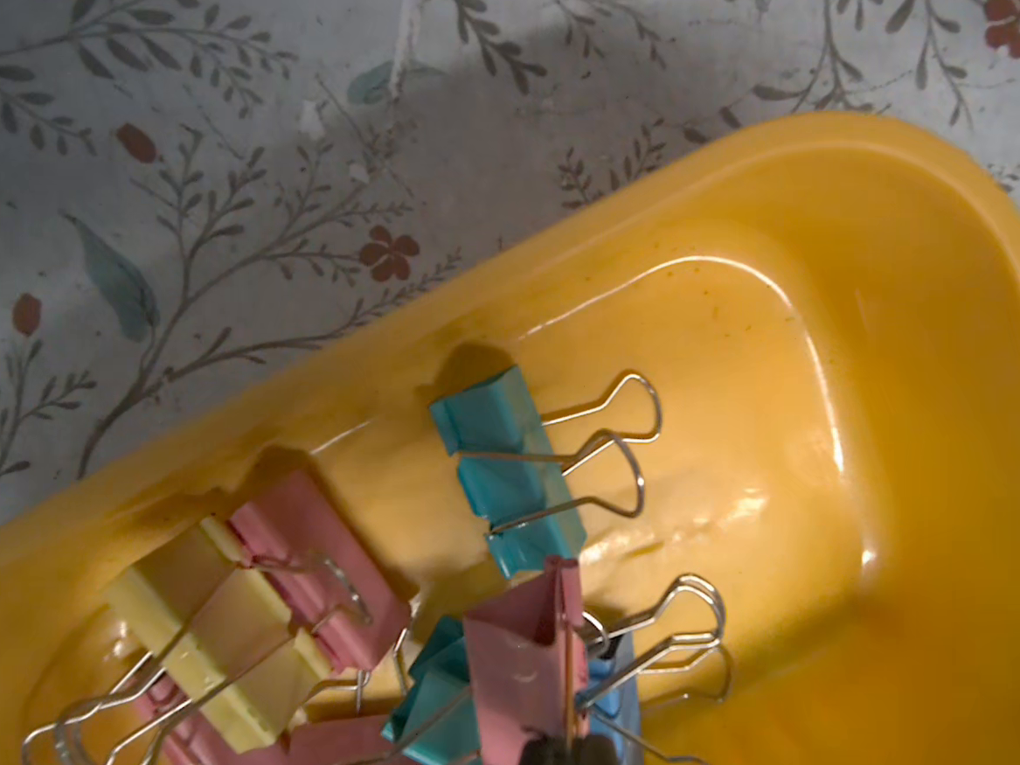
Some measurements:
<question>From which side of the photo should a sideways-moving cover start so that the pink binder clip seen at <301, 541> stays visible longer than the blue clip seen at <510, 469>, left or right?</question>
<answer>Right</answer>
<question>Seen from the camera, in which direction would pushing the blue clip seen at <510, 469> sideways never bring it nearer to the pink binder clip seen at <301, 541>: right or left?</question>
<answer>Right</answer>
